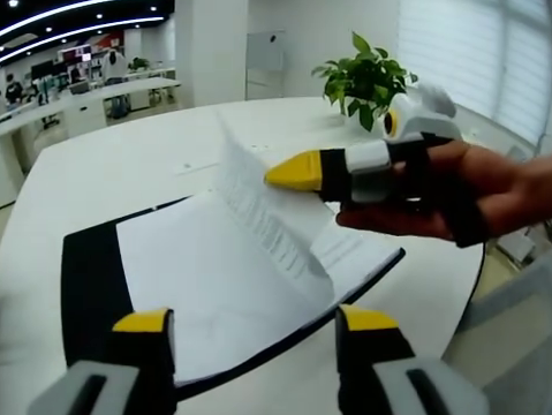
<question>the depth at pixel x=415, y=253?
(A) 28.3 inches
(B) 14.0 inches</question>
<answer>B</answer>
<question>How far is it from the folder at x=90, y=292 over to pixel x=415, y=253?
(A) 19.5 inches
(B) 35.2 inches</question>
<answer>A</answer>
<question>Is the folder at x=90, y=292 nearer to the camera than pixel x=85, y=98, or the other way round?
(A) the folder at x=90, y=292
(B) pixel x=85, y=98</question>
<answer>A</answer>
